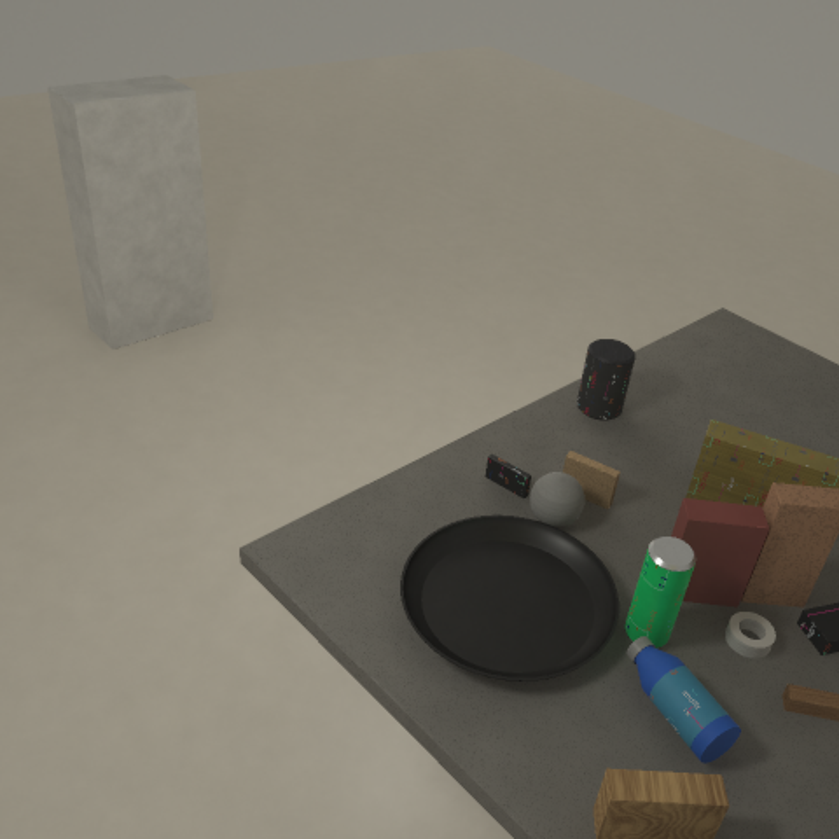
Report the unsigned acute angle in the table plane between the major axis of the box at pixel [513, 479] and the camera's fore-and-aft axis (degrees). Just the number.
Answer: 52
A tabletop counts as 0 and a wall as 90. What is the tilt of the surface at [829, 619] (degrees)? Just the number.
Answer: 0
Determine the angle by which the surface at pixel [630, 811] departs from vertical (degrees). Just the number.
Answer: 0
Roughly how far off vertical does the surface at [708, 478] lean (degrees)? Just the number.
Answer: 0
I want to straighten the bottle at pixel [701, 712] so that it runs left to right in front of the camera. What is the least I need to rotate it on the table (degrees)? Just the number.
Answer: 64
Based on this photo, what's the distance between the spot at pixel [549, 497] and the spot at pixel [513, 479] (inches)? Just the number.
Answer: 4
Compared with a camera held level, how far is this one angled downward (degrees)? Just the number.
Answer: 36
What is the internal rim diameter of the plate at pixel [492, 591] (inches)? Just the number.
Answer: 10
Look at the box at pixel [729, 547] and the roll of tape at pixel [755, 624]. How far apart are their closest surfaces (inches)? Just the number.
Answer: 1
